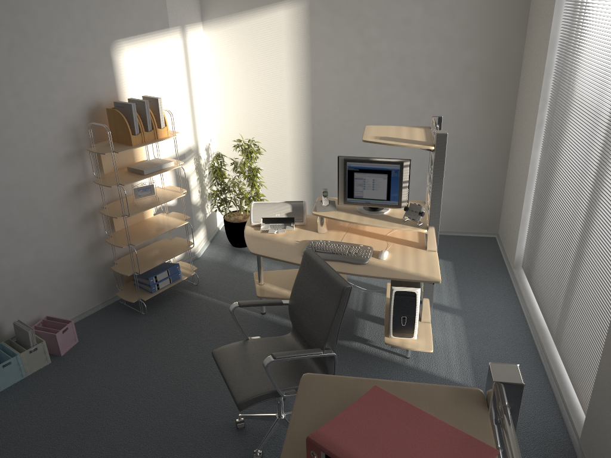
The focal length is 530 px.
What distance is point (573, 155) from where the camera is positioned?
3509mm

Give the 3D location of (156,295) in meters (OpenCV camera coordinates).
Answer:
(-1.30, 0.58, 4.63)

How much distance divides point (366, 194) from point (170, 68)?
2.04 metres

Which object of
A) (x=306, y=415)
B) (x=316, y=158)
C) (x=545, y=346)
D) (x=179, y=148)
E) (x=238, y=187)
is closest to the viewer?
(x=306, y=415)

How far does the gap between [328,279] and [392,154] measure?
286 cm

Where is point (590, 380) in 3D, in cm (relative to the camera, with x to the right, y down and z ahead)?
(164, 87, 305)

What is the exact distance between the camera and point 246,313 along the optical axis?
4.33 m

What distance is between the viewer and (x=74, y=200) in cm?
406

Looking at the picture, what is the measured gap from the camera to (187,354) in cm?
387

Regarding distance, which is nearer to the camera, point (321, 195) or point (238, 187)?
point (238, 187)

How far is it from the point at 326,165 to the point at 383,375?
2550 millimetres

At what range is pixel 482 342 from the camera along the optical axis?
3.91 m

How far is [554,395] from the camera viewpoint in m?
3.39

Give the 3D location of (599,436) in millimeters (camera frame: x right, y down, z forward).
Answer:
(1519, 1069, 2729)

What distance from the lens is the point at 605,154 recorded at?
298cm

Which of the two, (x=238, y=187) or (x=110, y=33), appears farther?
(x=238, y=187)

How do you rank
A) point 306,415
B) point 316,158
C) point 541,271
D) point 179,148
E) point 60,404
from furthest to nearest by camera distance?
point 316,158 > point 179,148 > point 541,271 > point 60,404 > point 306,415

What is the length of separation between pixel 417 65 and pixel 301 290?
291cm

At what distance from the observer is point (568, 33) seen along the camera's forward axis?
12.2ft

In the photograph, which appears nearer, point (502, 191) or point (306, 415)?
point (306, 415)

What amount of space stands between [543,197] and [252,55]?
9.75ft

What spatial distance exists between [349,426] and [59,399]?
2.94 meters

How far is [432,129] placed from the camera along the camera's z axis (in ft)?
12.4
